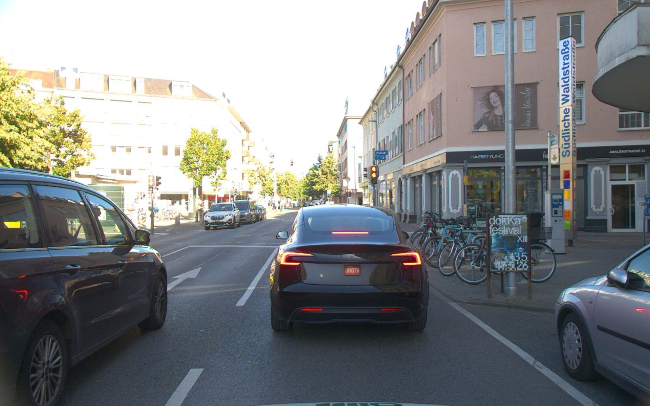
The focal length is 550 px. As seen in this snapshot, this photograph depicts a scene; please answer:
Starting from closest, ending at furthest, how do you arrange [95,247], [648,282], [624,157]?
[648,282], [95,247], [624,157]

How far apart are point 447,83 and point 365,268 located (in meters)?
23.2

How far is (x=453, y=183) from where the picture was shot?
27.2 metres

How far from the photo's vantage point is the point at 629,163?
24.9 m

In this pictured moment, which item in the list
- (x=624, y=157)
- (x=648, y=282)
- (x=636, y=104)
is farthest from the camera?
(x=624, y=157)

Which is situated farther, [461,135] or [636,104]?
[461,135]

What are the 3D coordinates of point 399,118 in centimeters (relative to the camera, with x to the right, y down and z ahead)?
(532, -594, 4197)

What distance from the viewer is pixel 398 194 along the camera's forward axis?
141 ft

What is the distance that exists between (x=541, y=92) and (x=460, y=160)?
4.82 metres

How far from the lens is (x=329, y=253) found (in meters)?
5.67

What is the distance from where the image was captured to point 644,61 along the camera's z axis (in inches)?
365

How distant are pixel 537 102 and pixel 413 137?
11140 millimetres

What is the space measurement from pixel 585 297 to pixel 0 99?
21.6 metres

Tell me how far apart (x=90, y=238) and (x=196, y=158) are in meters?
40.1

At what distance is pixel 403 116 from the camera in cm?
3961

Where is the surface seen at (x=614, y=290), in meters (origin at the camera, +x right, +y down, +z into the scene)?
(2.23, 0.68, 4.28)

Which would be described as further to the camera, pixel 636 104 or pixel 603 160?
pixel 603 160

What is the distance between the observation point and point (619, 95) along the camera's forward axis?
1238 centimetres

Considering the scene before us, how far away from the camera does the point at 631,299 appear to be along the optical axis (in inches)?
159

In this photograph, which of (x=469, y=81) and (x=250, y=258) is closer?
(x=250, y=258)

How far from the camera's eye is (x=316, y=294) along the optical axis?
5640 millimetres

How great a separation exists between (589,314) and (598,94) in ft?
30.0

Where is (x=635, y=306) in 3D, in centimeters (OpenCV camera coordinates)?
(219, 73, 392)
